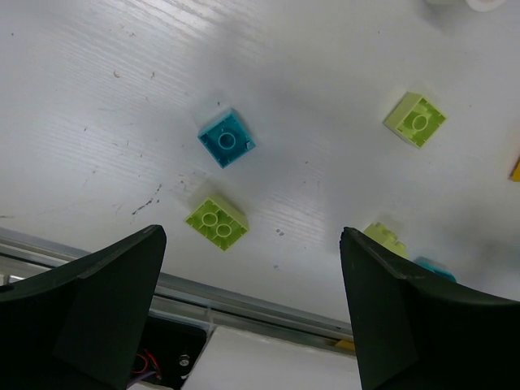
In the camera image, is the lime brick at (x=217, y=221) up or down from the cyan brick at (x=227, y=138)?
a) down
b) up
Answer: a
Compared with the gripper, is the cyan brick at (x=227, y=138) farther left?
a) No
b) Yes
Answer: b
Choose right or left: where is the lime brick at (x=217, y=221) relative to the gripper jaws in the photo?
a) right
b) left
Answer: b
Determine whether a 60 mm forward translation of the gripper leaves the fingertips short of the point level with the lime brick at (x=217, y=221).
a) No
b) Yes
Answer: b
